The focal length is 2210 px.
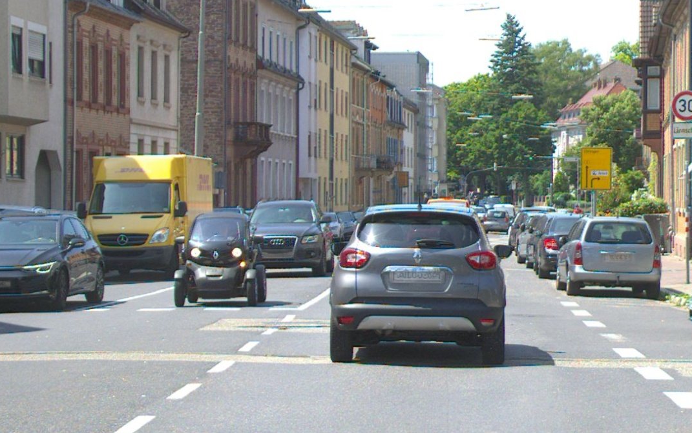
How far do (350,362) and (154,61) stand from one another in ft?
186

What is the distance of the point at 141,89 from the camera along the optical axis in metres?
75.4

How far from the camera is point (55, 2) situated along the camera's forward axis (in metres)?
61.0

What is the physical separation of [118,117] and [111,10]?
3577mm

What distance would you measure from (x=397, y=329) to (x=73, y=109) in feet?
149

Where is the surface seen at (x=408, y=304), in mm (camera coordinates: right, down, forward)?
(594, 831, 21074)

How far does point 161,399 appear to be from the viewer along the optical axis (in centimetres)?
1699

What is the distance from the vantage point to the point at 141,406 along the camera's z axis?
16456mm

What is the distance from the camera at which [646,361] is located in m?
22.0

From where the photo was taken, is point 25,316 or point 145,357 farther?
point 25,316

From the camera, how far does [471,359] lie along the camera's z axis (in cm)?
2184

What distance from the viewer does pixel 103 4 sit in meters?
67.4

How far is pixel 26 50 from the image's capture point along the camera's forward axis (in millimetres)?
58219

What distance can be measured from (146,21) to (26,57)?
17.9 m

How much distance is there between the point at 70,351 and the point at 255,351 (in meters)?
1.87

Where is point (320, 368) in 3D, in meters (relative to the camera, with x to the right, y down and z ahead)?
(-0.23, 1.38, 20.27)

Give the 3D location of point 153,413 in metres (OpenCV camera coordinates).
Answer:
(-1.36, 1.39, 15.78)

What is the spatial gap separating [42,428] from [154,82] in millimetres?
62927

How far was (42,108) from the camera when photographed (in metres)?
59.6
